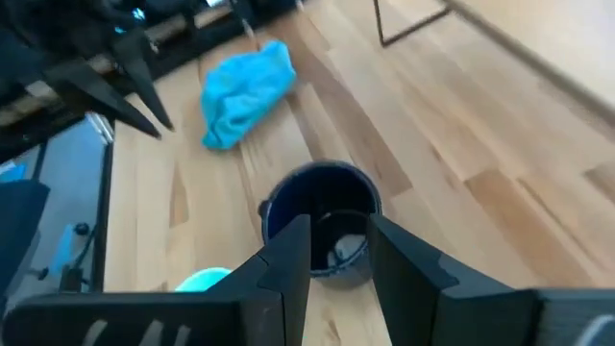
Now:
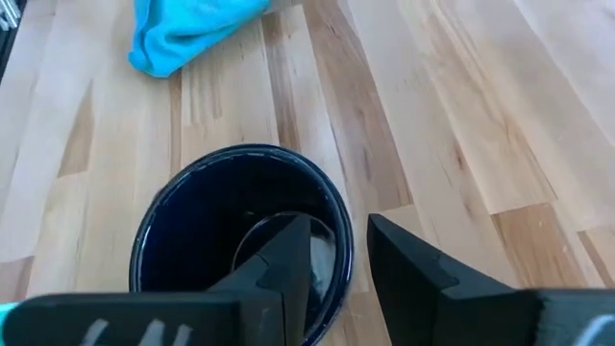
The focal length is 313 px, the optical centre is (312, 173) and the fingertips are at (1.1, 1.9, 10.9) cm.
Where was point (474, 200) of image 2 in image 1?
[452, 178]
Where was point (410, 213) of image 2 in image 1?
[413, 194]
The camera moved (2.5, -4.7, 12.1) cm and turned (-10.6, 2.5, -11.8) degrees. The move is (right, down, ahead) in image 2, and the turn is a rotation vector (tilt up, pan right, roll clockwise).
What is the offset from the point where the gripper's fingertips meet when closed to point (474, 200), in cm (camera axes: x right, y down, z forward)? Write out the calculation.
Match in image 1: (452, 178)
Lens distortion: small
With the camera's turn undone = (452, 178) rotated by (10.6, -2.5, 11.8) degrees = (439, 147)
Parallax in y = 147 - 200 = -53 px
Pixels from centre = 147 - 173 = -26 px
Depth = (focal length * move down - pixels from centre * move ahead) / parallax = (313 * (-4.7) - (-26) * 12.1) / (-53) = (-1471.1 - (-314.6)) / (-53) = -1156.5 / (-53) = 21.8 cm
Right of the camera = (x - centre x) * depth / focal length = (474 - 312) * 21.8 / 313 = 11.3 cm
Down from the camera = (y - centre y) * depth / focal length = (200 - 173) * 21.8 / 313 = 1.9 cm
Offset = (right, down, depth) - fingertips = (11.3, 1.9, 21.8) - (1.1, 1.9, 10.9) = (10.2, 0.0, 10.9) cm
Between the fingers? no
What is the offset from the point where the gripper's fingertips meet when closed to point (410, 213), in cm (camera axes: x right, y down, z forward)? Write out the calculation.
Match in image 1: (413, 194)
Lens distortion: small
With the camera's turn undone = (413, 194) rotated by (10.6, -2.5, 11.8) degrees = (398, 155)
Parallax in y = 155 - 213 = -58 px
Pixels from centre = 155 - 173 = -18 px
Depth = (focal length * move down - pixels from centre * move ahead) / parallax = (313 * (-4.7) - (-18) * 12.1) / (-58) = (-1471.1 - (-217.8)) / (-58) = -1253.3 / (-58) = 21.6 cm
Right of the camera = (x - centre x) * depth / focal length = (410 - 312) * 21.6 / 313 = 6.8 cm
Down from the camera = (y - centre y) * depth / focal length = (213 - 173) * 21.6 / 313 = 2.8 cm
Offset = (right, down, depth) - fingertips = (6.8, 2.8, 21.6) - (1.1, 1.9, 10.9) = (5.7, 0.9, 10.7) cm
Between the fingers? no
